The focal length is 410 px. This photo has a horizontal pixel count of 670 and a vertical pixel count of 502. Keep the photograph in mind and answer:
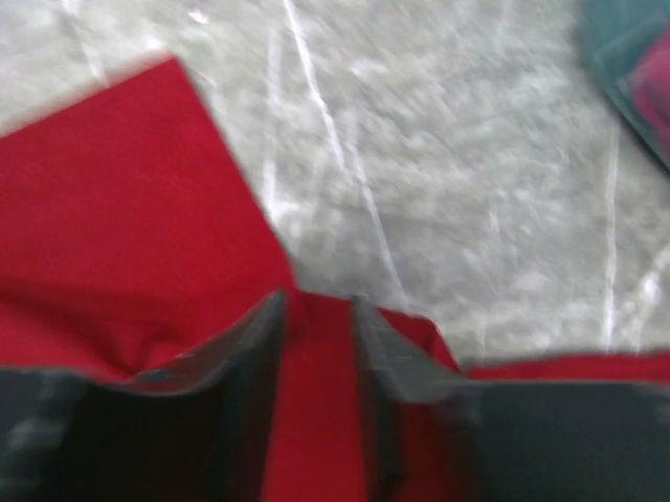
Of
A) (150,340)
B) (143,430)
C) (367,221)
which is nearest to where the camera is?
(143,430)

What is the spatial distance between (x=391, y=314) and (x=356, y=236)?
0.044 meters

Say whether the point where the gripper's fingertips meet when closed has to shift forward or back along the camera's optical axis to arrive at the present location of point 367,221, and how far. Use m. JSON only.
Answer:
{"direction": "forward", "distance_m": 0.063}

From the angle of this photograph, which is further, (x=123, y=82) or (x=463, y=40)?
(x=463, y=40)

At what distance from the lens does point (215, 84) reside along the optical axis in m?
0.203

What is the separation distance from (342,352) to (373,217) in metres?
0.071

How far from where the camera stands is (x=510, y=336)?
22.3 cm

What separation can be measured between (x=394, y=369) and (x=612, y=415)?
2.01 inches

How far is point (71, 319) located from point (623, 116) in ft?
1.038

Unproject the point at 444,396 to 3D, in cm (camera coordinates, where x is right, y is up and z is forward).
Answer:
(1.1, -1.4, 3.9)

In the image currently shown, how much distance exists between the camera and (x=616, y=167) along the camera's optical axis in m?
0.238

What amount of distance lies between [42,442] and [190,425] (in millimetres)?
28

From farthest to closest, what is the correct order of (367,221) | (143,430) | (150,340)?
(367,221) → (150,340) → (143,430)

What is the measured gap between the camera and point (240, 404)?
9.2cm

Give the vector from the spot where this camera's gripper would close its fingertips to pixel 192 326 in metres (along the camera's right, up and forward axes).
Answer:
(-0.060, -0.017, 0.042)

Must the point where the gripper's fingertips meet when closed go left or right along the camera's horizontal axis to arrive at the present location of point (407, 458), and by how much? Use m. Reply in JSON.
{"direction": "right", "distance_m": 0.016}

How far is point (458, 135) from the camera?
0.222 metres

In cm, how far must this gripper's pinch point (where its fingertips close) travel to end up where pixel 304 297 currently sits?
5.2

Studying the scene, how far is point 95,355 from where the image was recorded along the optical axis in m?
0.183

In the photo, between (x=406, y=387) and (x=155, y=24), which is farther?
(x=155, y=24)

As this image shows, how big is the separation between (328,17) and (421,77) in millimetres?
58

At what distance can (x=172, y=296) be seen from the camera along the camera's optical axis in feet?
0.626

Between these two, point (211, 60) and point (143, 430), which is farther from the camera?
point (211, 60)

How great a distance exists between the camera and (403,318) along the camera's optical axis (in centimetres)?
21.1

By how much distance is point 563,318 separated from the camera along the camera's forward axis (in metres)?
0.228

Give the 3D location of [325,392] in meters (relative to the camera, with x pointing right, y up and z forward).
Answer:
(-0.004, -0.067, 0.197)

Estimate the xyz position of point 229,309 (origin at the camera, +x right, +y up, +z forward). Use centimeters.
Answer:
(-4.9, -2.6, 19.5)
